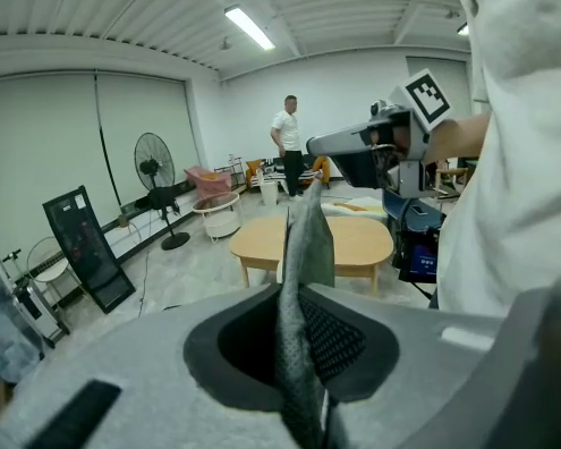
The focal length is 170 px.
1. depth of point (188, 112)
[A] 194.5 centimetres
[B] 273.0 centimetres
B
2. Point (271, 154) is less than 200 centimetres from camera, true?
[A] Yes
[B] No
B
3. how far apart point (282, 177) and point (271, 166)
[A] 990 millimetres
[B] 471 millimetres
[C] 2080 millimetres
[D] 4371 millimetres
B
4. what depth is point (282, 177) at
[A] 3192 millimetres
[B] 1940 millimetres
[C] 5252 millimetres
A
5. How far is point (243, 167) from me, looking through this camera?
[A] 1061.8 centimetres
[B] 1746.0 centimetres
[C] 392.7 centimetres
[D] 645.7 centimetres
C
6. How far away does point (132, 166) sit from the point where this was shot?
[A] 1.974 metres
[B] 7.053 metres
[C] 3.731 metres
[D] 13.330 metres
A
